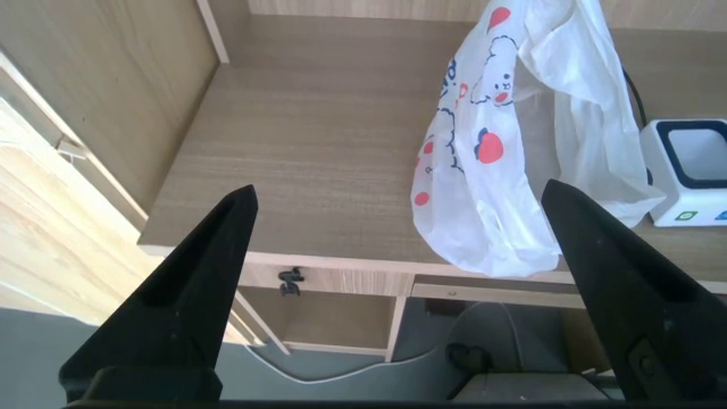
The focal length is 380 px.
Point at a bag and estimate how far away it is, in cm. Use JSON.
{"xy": [534, 117], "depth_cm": 49.5}
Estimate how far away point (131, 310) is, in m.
0.079
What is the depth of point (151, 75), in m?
0.450
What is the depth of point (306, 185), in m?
0.453
